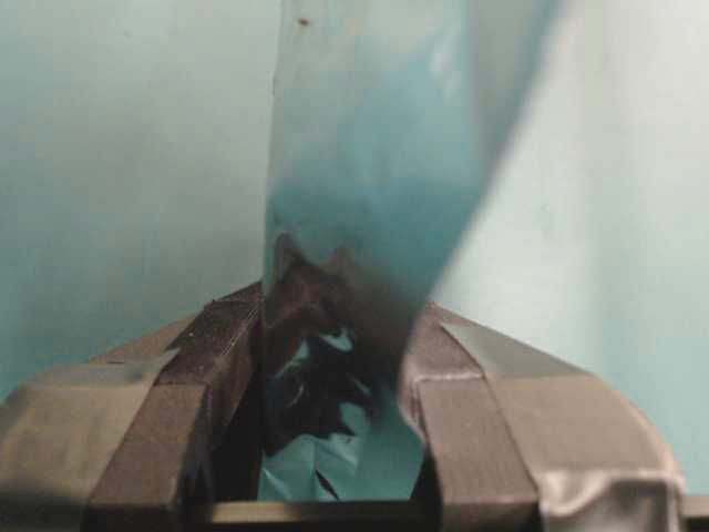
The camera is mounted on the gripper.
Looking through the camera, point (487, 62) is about 212 millimetres away.
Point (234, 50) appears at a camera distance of 200 millimetres.
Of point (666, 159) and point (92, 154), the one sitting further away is point (666, 159).
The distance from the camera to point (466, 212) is 189 millimetres.
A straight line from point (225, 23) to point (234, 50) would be 11 millimetres long.
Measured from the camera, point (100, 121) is 179 millimetres away.
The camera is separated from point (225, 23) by 205 millimetres.
